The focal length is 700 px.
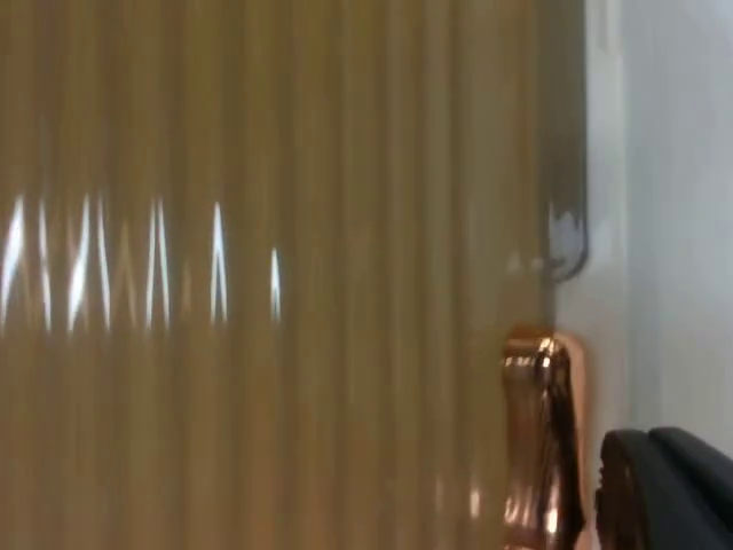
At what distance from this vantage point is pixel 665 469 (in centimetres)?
10.0

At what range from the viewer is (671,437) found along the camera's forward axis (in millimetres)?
111

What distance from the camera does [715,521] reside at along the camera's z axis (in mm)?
86

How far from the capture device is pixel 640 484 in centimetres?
9.9

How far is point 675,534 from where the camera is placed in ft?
0.273
